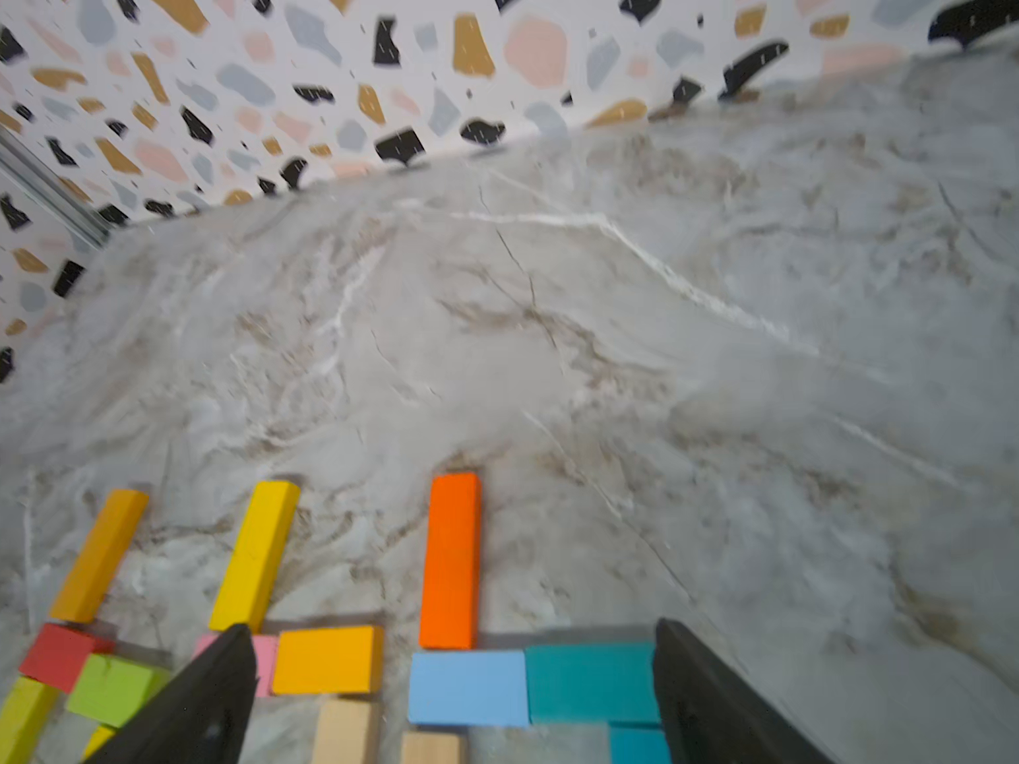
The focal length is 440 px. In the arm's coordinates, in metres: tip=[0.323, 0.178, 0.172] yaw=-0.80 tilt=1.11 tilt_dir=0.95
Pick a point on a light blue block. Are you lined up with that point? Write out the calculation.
Light blue block: pixel (467, 688)
Spot straight below the gripper: (559, 691)
Gap right in the image ≈ -0.044 m
Gap up in the image ≈ 0.002 m
Image right, in the arm's axes = (cos(yaw), sin(yaw)) = (cos(-0.80), sin(-0.80)) = (0.697, -0.717)
Image up, in the arm's axes = (-sin(yaw), cos(yaw)) = (0.717, 0.697)
Move = gap right × image right + gap up × image up = -0.044 × (0.697, -0.717) + 0.002 × (0.717, 0.697) = (-0.029, 0.033) m
New position = tip + move = (0.323, 0.178) + (-0.029, 0.033) = (0.294, 0.211) m
Length of the move = √((-0.029)² + 0.033²) = 0.044 m
Lined up (within 0.02 m)? 0.044 ≥ 0.02, so no
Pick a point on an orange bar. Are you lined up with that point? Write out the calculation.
Orange bar: pixel (450, 586)
Spot straight below the gripper: (559, 691)
Gap right in the image ≈ -0.053 m
Gap up in the image ≈ 0.046 m
Image right, in the arm's axes = (cos(yaw), sin(yaw)) = (cos(-0.80), sin(-0.80)) = (0.697, -0.717)
Image up, in the arm's axes = (-sin(yaw), cos(yaw)) = (0.717, 0.697)
Move = gap right × image right + gap up × image up = -0.053 × (0.697, -0.717) + 0.046 × (0.717, 0.697) = (-0.004, 0.070) m
New position = tip + move = (0.323, 0.178) + (-0.004, 0.070) = (0.319, 0.248) m
Length of the move = √((-0.004)² + 0.070²) = 0.070 m
Lined up (within 0.02 m)? 0.070 ≥ 0.02, so no
